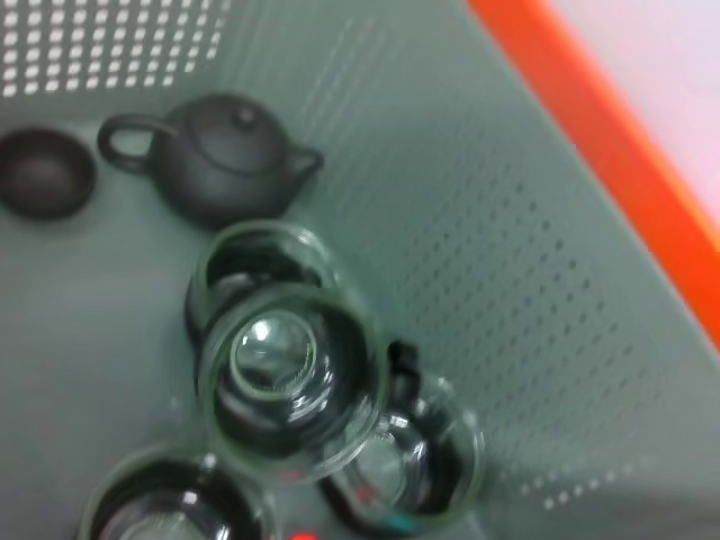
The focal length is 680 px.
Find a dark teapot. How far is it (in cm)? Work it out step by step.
Pixel: (223, 162)
Endpoints: (170, 203), (245, 99)
Size in pixels = √((245 - 170)² + (203 - 99)²) = 128 px
Real size ≈ 6.9 cm
Distance = focal length × real size / size in pixels = 680 × 6.9 / 128 = 36.7 cm
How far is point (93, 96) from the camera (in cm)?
34.7
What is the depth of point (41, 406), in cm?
30.2
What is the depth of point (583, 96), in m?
0.259
